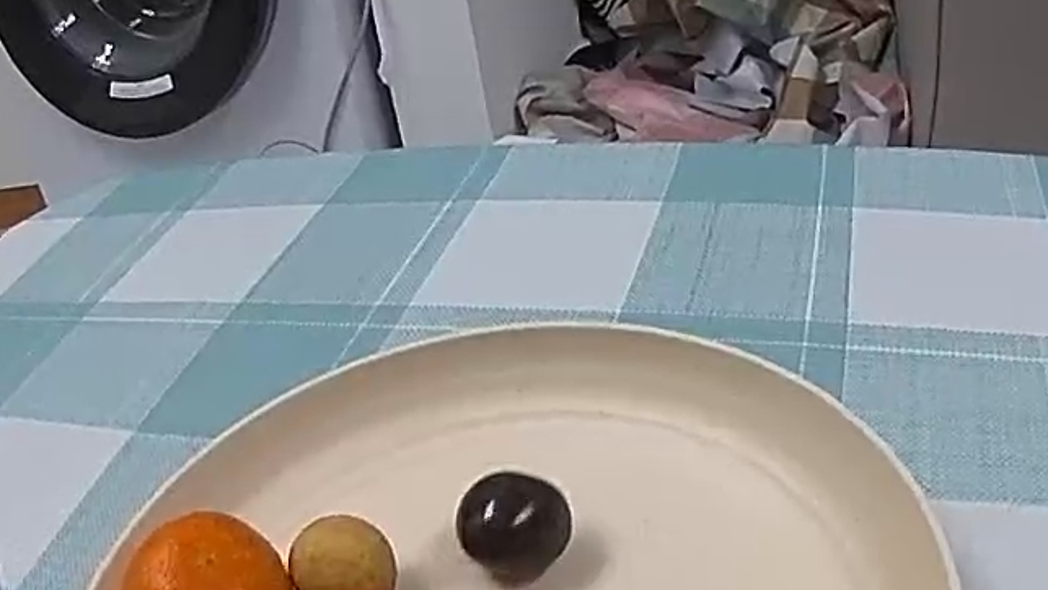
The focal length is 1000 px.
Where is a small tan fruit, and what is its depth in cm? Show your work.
Location: (344, 559)
Edge pixels: (291, 576), (390, 544)
Apparent span = √((390 - 291)² + (576 - 544)²) = 104 px
Real span ≈ 2.4 cm
Distance from the camera = focal length · real span / apparent span = 1000 · 2.4 / 104 = 23.1 cm
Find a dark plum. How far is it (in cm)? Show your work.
Location: (512, 523)
Edge pixels: (474, 484), (553, 563)
Apparent span = √((553 - 474)² + (563 - 484)²) = 112 px
Real span ≈ 2.6 cm
Distance from the camera = focal length · real span / apparent span = 1000 · 2.6 / 112 = 23.2 cm
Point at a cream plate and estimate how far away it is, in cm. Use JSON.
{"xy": [693, 409], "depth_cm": 26.1}
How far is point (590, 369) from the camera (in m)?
0.272
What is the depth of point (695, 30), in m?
1.385
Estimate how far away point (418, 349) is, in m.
0.275
